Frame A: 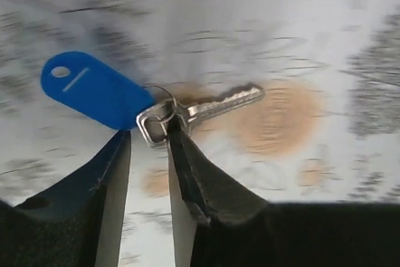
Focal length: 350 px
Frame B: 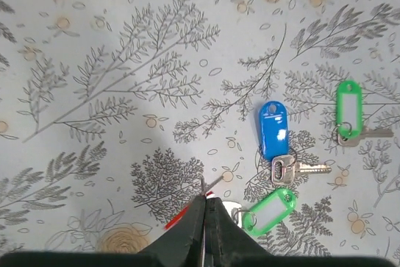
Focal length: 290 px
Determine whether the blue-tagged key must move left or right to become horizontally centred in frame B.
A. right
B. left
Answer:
B
